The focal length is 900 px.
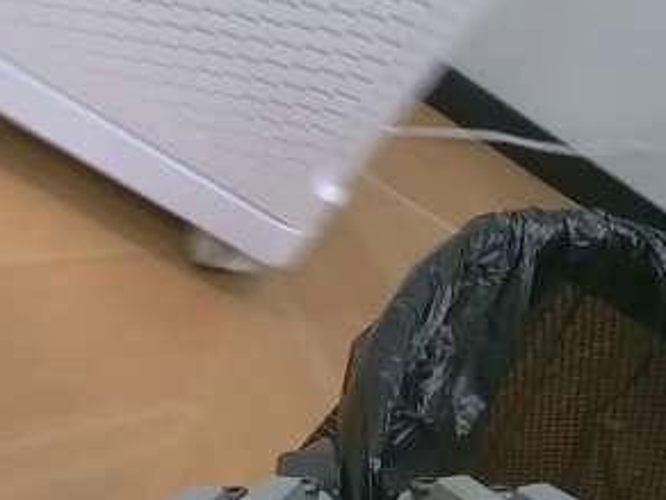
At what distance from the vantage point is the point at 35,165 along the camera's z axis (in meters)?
0.711

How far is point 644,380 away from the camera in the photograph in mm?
290

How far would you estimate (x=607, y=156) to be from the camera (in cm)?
116.9

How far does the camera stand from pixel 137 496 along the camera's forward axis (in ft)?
1.857

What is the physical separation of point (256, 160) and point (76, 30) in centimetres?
14.9

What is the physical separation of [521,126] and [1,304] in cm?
74.5

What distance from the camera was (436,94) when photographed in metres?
1.146

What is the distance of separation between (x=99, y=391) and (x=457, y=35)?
0.332m

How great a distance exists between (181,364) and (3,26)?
0.267 metres

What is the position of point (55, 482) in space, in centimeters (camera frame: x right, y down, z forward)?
(-16.9, 14.2, 54.2)

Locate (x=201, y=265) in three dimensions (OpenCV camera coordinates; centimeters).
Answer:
(-10.8, 1.3, 74.0)

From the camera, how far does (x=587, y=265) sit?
0.277m

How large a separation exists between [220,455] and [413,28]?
0.315 meters

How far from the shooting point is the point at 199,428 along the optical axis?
2.067 ft

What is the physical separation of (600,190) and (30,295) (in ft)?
2.647

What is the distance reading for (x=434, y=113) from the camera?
1152 mm

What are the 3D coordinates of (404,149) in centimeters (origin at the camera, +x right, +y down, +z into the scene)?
(8.4, -11.7, 105.9)

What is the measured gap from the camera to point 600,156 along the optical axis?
1170 mm
